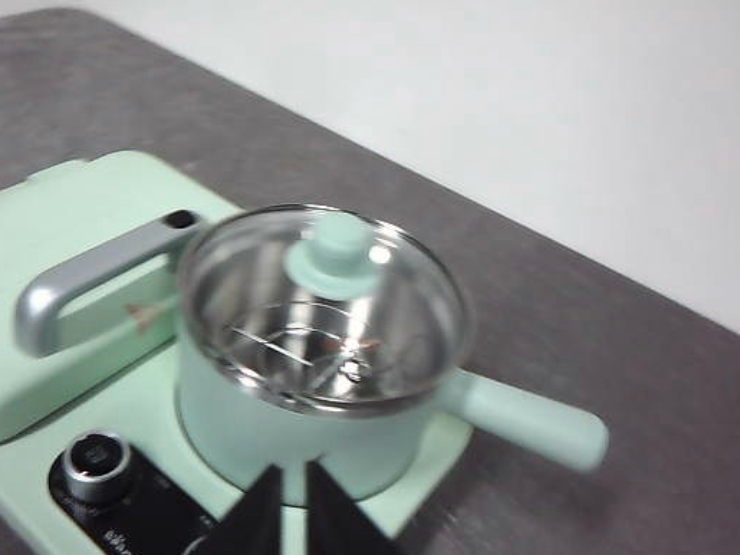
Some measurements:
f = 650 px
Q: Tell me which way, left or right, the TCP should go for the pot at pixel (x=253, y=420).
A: Left, no doubt.
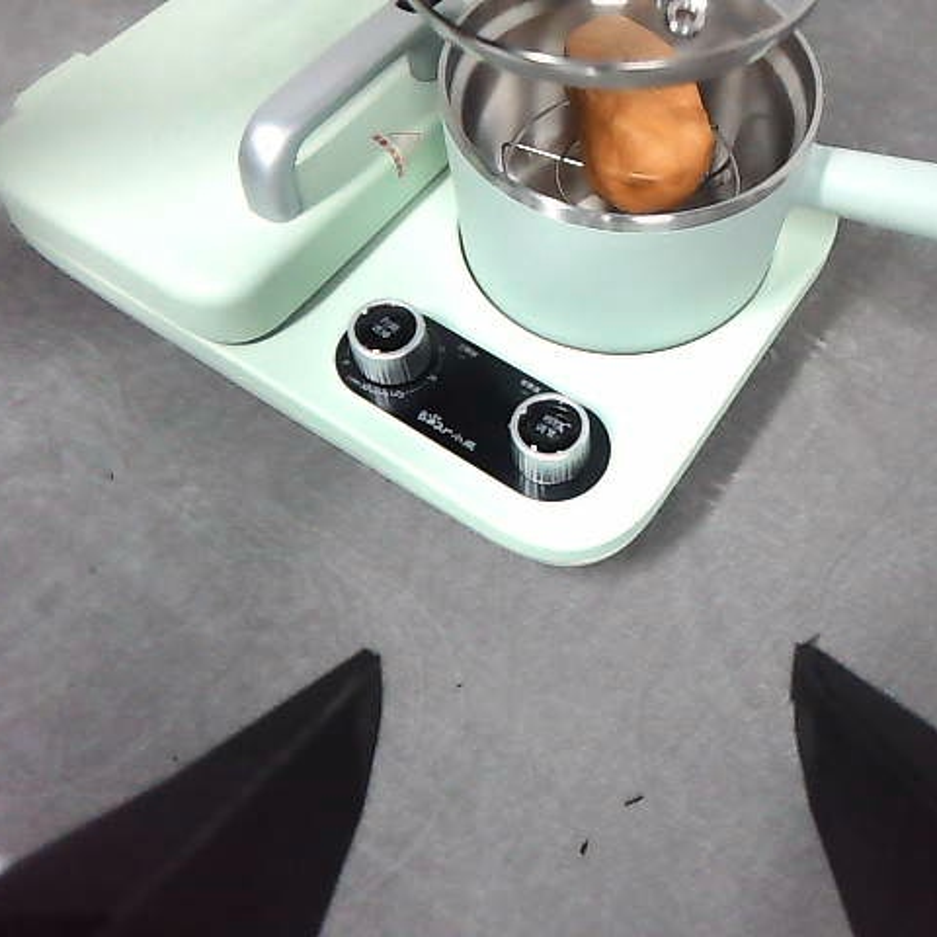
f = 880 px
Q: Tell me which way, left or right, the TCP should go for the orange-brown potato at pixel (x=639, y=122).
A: Right, no doubt.
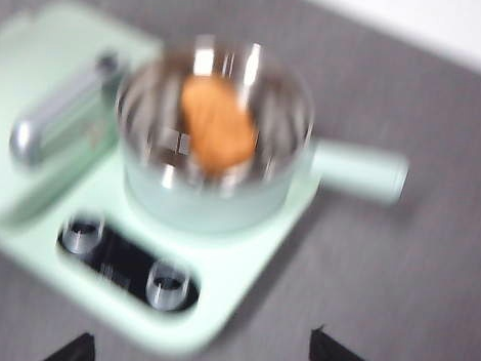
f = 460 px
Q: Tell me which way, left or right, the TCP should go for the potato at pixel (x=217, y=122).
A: Right, no doubt.
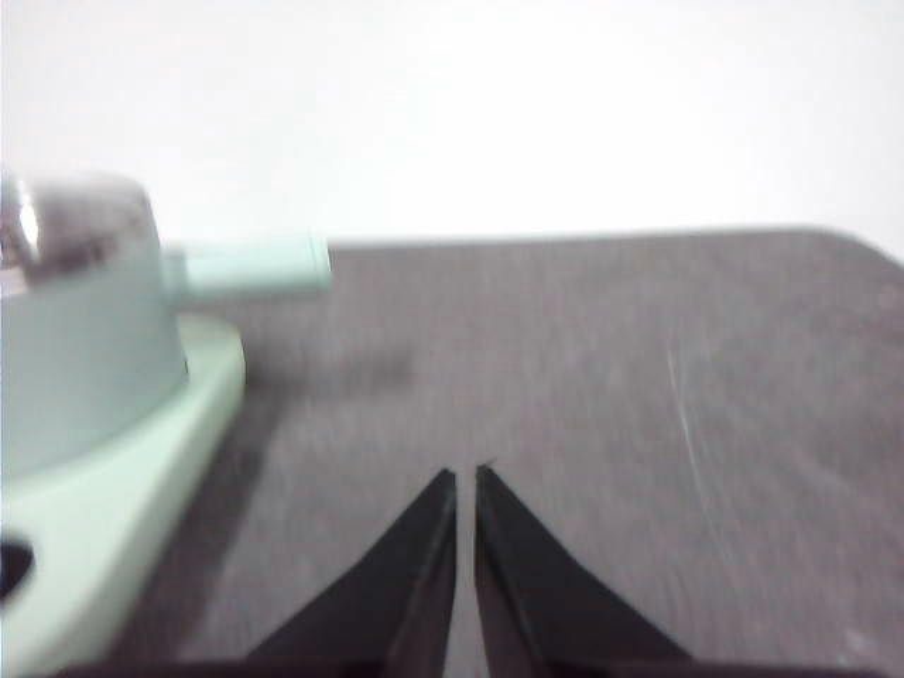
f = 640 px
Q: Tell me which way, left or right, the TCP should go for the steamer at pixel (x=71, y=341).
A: Left, no doubt.
